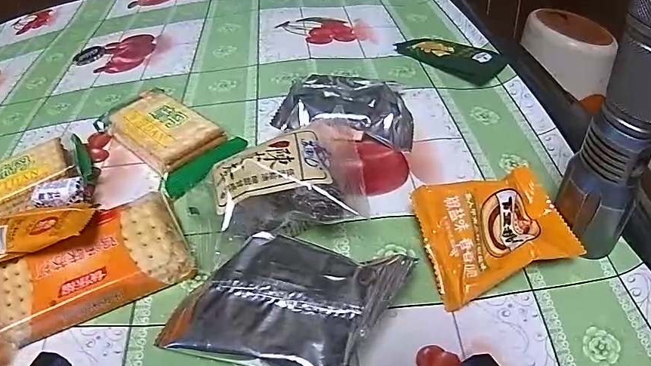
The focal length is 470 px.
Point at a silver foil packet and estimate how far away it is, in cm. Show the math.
Location: (369, 107)
Edge pixels: (284, 97), (412, 119)
Size in pixels = sqrt((412 - 284)**2 + (119 - 97)**2) = 130 px
Actual size ~ 8.7 cm
Depth = focal length * actual size / size in pixels = 470 * 8.7 / 130 = 31.5 cm
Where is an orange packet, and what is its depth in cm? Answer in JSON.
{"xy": [482, 230], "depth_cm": 21.5}
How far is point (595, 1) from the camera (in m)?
1.028
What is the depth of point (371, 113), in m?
0.288
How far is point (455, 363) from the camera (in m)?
0.187
